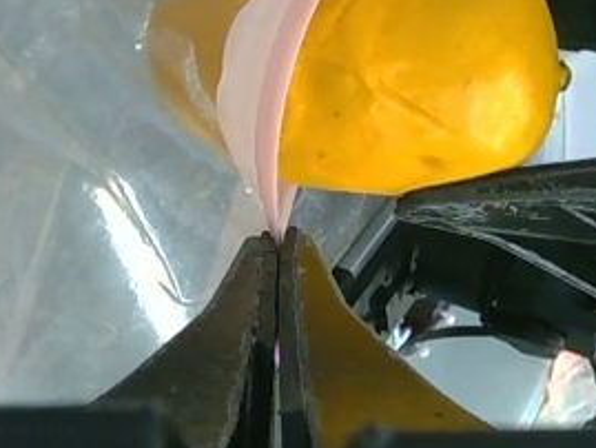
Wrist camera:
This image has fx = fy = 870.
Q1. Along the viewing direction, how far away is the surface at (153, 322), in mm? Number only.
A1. 411

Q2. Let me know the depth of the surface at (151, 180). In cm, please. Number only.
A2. 38.2

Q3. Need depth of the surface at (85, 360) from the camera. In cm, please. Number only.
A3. 38.7

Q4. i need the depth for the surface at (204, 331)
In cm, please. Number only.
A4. 10.1

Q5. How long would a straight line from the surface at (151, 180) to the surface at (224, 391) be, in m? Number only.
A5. 0.306

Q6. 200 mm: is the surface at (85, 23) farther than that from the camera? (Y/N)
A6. Y

